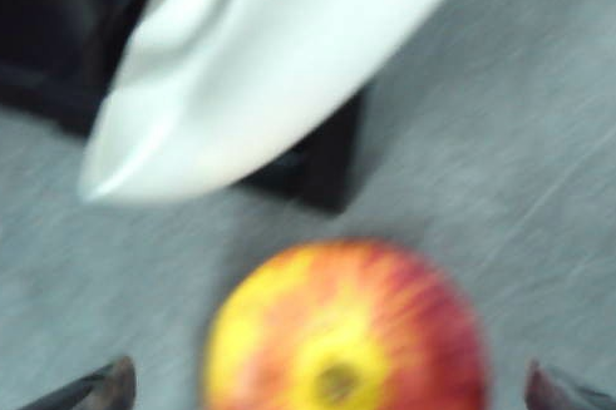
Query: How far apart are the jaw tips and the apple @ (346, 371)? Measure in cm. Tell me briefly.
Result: The apple @ (346, 371) lies roughly 0.4cm from the fingertips.
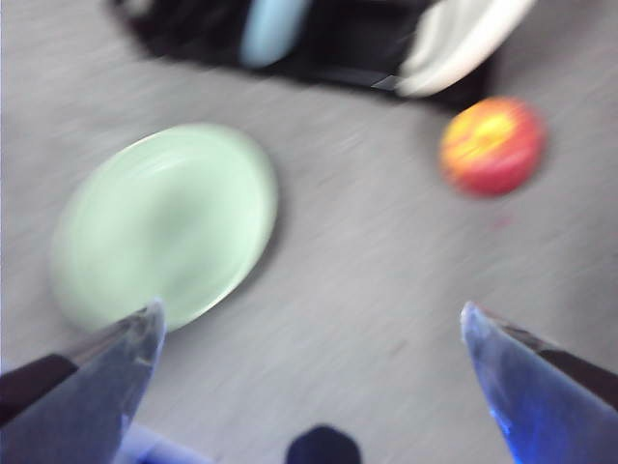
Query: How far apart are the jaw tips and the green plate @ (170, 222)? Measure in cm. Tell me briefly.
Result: The green plate @ (170, 222) lies roughly 33.7cm from the fingertips.
